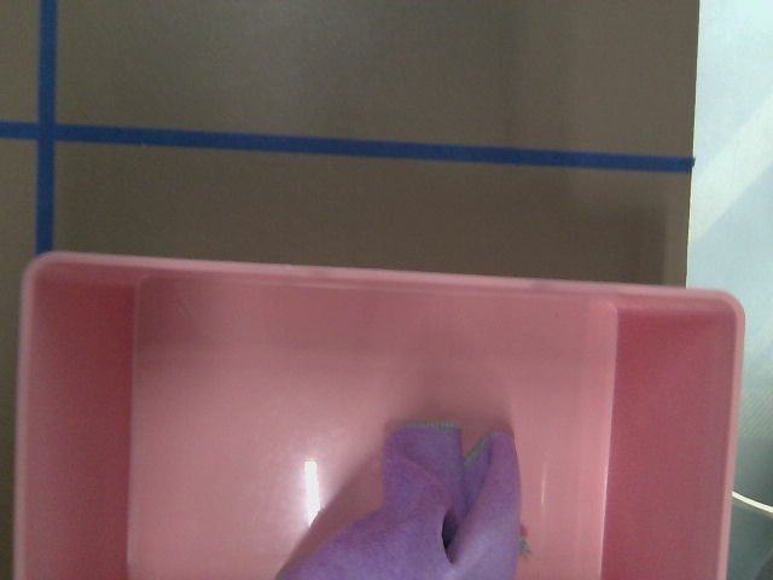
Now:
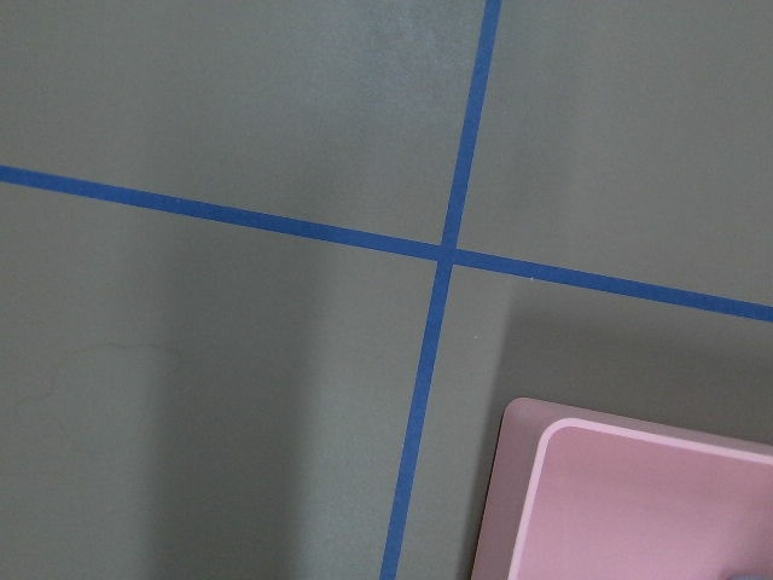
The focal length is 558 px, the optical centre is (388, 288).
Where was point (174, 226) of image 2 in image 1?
out of view
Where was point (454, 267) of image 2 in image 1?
[57, 144]
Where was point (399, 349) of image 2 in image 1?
[11, 239]
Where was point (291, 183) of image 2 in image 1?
out of view
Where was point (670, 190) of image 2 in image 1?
[277, 33]
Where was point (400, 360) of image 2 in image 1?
[14, 250]
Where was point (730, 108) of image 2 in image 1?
out of view
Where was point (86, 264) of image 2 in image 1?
out of view
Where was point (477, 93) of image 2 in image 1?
out of view
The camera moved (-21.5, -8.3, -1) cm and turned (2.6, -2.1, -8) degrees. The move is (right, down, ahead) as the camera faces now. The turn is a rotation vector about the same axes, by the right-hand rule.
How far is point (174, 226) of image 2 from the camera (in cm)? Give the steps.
Match in image 1: out of view, so can't triangulate
Estimated depth ≈ 35.1 cm
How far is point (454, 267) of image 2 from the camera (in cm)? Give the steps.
Match in image 1: (57, 144)
Lens distortion: small
Corrected for the turn = (57, 144) rotated by (-2.6, 2.1, 8) degrees = (108, 132)
Shift in x = 108 - 454 = -346 px
Pixels from centre = 108 - 388 = -280 px
Depth = (focal length * move right - pixels from centre * move ahead) / shift = (558 * (-21.5) - (-280) * (-1)) / (-346) = (-11997 - 280) / (-346) = -12277 / (-346) = 35.5 cm
